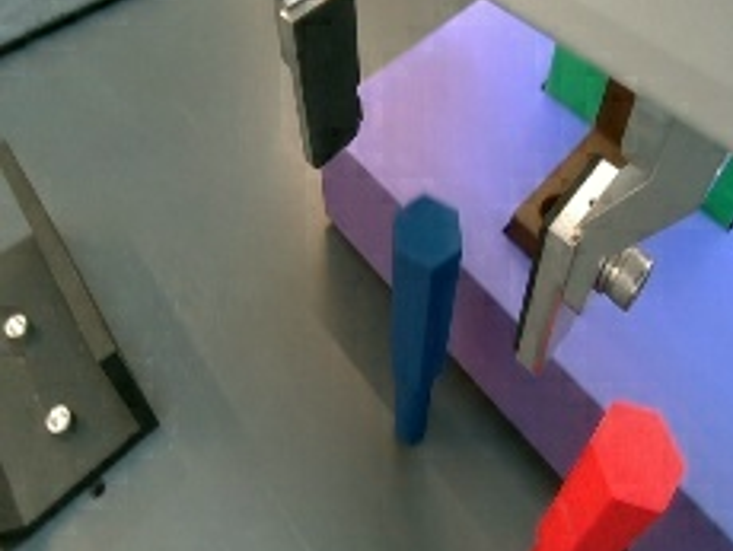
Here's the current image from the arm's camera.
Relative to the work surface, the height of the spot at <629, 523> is 90 millimeters.
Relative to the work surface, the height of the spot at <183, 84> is 0 millimeters.
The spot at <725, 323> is 54 millimeters above the work surface.
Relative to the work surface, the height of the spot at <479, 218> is 53 millimeters.
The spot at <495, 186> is 53 millimeters above the work surface.
